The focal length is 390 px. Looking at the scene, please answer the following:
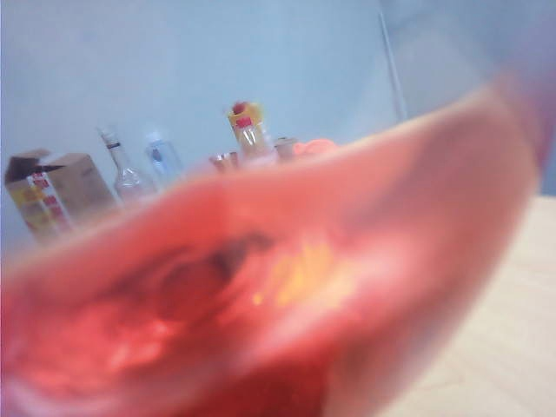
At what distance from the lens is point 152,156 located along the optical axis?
1124 millimetres

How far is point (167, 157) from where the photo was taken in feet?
3.726

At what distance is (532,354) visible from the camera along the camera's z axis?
34.1 cm

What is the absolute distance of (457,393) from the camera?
1.084 ft

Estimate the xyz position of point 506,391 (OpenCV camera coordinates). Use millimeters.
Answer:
(179, 147, 316)

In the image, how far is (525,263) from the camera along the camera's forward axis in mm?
462

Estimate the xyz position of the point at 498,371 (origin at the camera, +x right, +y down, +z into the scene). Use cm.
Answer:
(18.3, 13.9, 33.7)

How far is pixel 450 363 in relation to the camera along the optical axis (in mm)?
363

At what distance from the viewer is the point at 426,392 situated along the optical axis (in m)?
0.343

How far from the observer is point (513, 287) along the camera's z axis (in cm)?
42.9

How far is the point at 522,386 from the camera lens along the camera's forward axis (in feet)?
1.036

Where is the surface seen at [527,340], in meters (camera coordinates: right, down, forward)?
(0.220, 0.120, 0.357)
